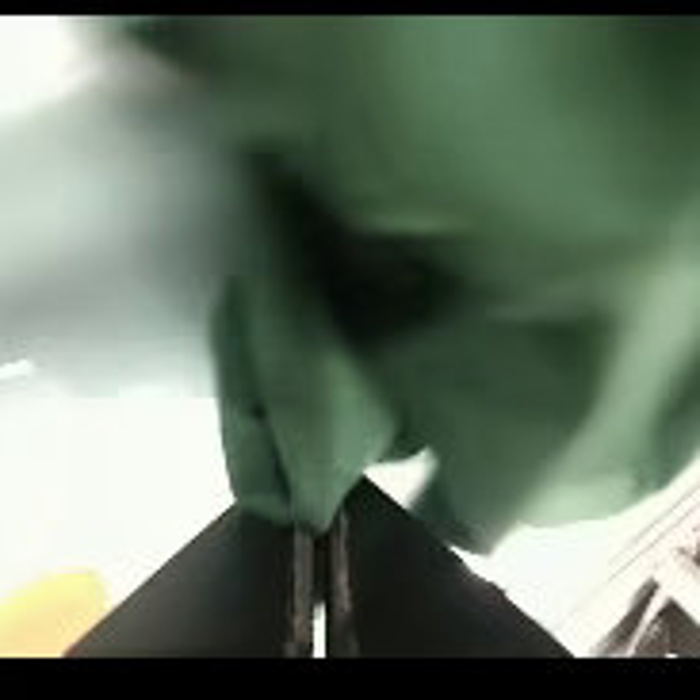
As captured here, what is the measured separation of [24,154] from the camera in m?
0.13

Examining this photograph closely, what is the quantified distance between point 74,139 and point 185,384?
64mm

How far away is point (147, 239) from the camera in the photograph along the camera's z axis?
0.16 m

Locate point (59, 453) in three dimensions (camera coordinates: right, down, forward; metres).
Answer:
(-0.055, 0.020, 0.174)

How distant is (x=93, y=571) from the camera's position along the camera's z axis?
20.0 centimetres

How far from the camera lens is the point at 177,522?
8.38 inches

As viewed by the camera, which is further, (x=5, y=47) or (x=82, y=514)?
(x=82, y=514)

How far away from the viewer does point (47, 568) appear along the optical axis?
189 millimetres

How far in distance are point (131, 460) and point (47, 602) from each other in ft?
0.12

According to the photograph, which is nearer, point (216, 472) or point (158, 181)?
point (158, 181)

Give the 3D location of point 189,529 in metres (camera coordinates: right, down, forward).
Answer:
(-0.038, 0.043, 0.217)

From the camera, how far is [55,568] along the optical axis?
190 millimetres

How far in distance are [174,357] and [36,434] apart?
3.0 centimetres

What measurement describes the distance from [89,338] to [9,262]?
0.03 metres

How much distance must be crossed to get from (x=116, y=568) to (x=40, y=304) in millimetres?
79

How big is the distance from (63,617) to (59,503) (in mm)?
34

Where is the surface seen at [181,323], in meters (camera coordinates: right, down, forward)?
(-0.033, -0.005, 0.177)

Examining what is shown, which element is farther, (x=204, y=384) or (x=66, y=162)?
(x=204, y=384)

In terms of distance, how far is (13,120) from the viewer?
0.13 meters

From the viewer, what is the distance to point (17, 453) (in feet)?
0.55

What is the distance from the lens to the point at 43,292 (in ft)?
0.49
